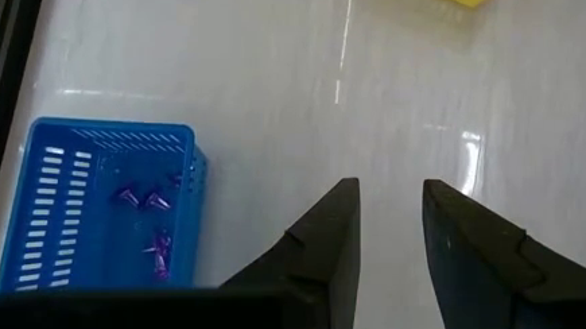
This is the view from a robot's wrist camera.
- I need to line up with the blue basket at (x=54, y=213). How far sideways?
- left by 21.6 cm
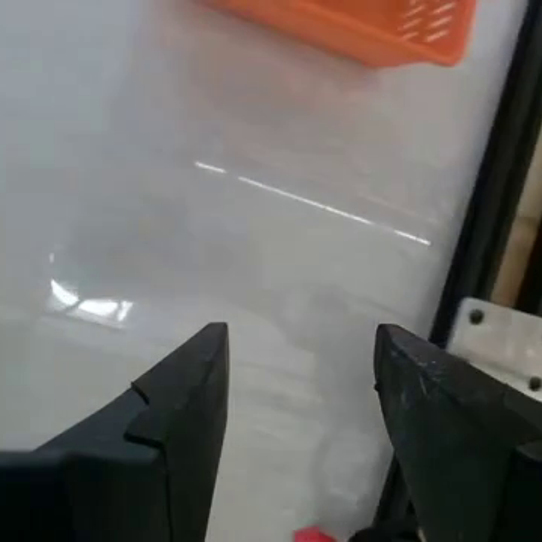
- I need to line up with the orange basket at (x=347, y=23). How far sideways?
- right by 2.4 cm
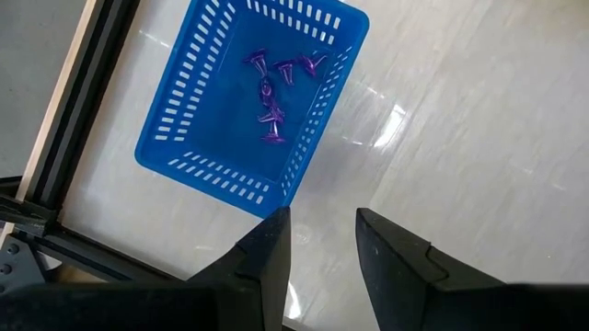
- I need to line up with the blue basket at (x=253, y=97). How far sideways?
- left by 4.7 cm
